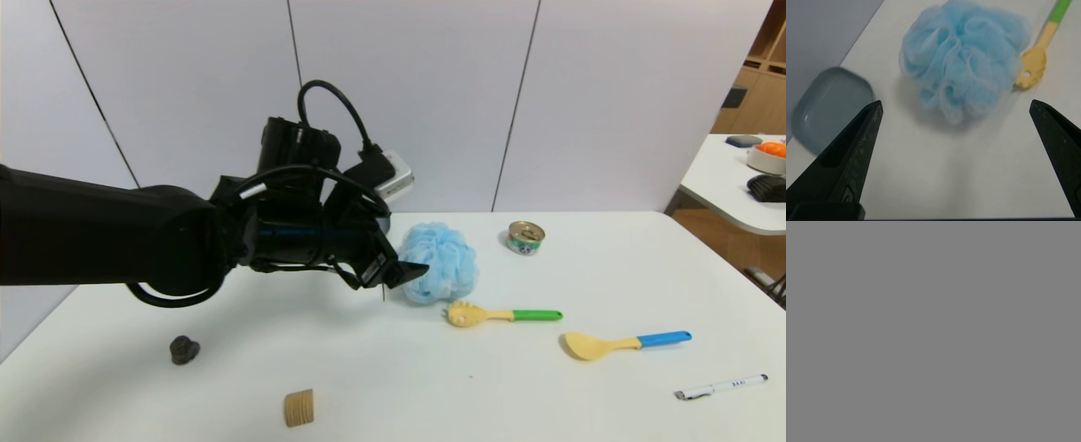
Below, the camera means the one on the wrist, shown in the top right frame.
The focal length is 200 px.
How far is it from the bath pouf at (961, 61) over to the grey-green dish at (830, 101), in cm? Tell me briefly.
Just about 25.9 cm.
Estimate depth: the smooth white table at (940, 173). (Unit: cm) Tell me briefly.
Somewhere near 26.2 cm.
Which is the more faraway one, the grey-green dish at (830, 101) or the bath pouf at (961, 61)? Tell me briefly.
That would be the grey-green dish.
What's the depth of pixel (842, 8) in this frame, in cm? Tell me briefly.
33.4 cm.
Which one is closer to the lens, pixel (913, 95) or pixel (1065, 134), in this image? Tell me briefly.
The closer one is pixel (1065, 134).
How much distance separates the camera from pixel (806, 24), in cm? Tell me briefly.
The camera is 30.0 cm from pixel (806, 24).
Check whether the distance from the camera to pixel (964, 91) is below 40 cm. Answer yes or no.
yes
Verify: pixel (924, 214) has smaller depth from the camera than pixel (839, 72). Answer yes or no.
yes
